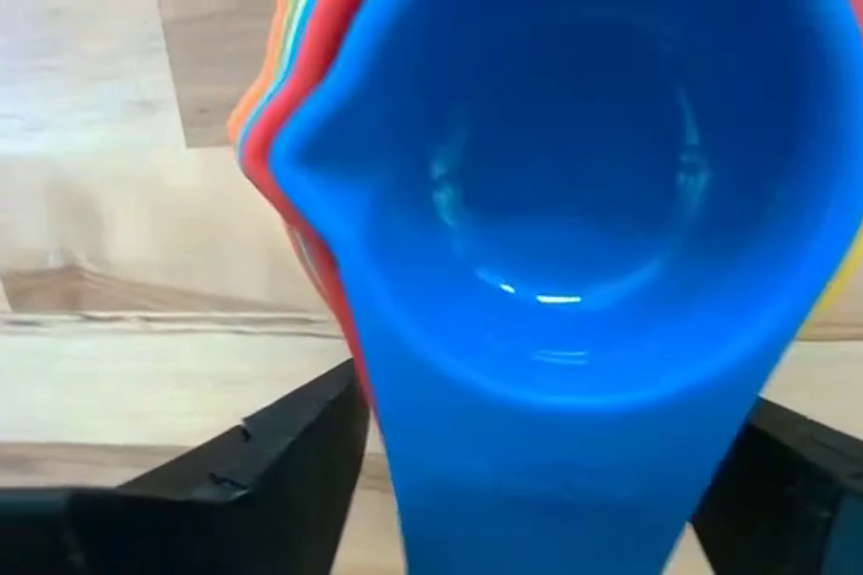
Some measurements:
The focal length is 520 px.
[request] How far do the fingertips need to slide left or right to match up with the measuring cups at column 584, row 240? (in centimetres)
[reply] Right 0.9 centimeters.
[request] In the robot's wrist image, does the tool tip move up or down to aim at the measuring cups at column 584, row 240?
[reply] Up.
